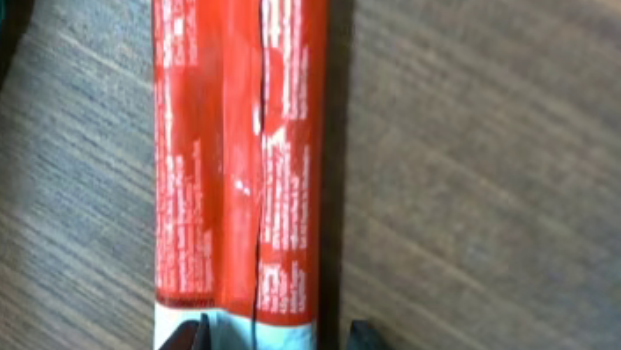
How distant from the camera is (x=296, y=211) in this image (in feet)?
0.294

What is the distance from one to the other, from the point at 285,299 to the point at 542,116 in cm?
5.0

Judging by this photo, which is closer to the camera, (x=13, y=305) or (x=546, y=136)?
(x=546, y=136)

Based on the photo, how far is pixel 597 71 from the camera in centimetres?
8.8

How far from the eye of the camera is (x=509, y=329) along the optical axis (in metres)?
0.097

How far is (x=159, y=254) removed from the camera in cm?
9.7

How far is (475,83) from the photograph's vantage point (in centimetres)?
9.1

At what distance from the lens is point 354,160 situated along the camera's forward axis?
96mm

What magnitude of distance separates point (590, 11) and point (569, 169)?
24 mm

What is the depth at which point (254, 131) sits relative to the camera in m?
0.089

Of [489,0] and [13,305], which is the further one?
[13,305]

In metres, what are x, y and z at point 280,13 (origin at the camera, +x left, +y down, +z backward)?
(0.005, -0.024, -0.084)

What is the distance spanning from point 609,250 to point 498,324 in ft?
0.069

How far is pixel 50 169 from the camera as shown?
10.6cm

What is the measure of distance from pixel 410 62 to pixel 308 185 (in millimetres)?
26

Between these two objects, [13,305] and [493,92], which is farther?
[13,305]

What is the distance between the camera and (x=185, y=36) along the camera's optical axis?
3.46 inches

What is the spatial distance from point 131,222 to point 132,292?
0.045 ft

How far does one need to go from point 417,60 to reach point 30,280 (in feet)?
0.277

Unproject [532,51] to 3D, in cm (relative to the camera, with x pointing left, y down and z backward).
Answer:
(-3.4, -1.9, -8.9)

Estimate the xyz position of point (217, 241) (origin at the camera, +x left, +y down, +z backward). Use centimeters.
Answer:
(1.6, 1.1, -9.6)
